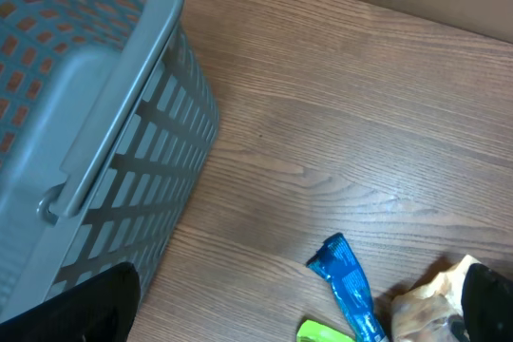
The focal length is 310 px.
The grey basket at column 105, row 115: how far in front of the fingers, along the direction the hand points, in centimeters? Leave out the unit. 7.0
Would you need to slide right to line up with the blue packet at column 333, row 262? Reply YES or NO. YES.
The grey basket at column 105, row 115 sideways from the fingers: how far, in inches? left: 3.5
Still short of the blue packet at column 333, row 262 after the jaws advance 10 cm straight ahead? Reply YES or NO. YES.
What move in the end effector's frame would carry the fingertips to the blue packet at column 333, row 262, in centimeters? right: 4.8; down: 19.7; forward: 22.4
